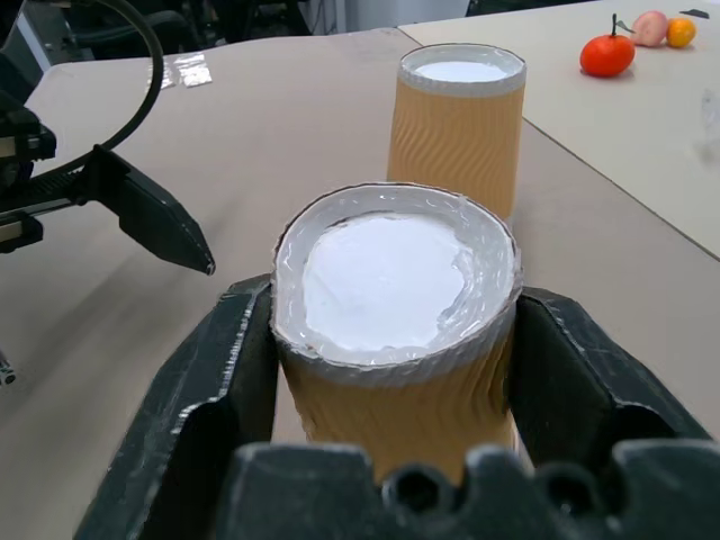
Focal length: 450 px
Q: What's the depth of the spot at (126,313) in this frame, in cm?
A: 20.8 centimetres
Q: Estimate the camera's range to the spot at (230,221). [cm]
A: 25.7 centimetres
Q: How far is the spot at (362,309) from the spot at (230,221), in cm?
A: 19.1 centimetres
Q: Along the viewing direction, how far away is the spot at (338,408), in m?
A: 0.080 metres
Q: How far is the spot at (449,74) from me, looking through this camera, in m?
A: 0.180 metres
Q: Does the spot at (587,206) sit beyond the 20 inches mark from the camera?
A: no
